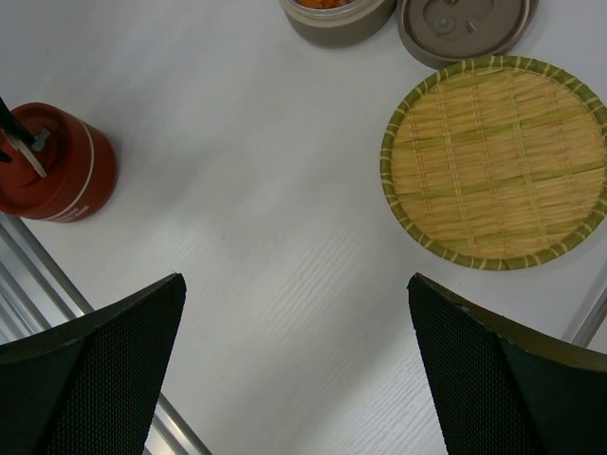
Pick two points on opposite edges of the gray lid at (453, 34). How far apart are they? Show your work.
Actual size ≈ 10.2 cm
Opposite edges: (400, 34), (521, 34)
Size in the image = 521 − 400 = 121 px
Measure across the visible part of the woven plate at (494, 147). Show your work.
Actual size ≈ 17.6 cm
Opposite edges: (493, 57), (493, 269)
Size in the image = 269 − 57 = 212 px
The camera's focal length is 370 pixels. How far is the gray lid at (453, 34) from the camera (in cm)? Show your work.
Distance = focal length × actual size / size in the image = 370 × 10.2 / 121 = 31.2 cm
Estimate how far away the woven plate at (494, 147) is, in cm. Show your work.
Distance = focal length × actual size / size in the image = 370 × 17.6 / 212 = 30.7 cm
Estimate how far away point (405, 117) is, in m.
0.32
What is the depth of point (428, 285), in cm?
13.2
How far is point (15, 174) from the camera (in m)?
0.36
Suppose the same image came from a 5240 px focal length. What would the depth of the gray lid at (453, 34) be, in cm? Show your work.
Distance = focal length × actual size / size in the image = 5240 × 10.2 / 121 = 441.7 cm
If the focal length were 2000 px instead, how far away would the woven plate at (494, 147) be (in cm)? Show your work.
Distance = focal length × actual size / size in the image = 2000 × 17.6 / 212 = 166.0 cm
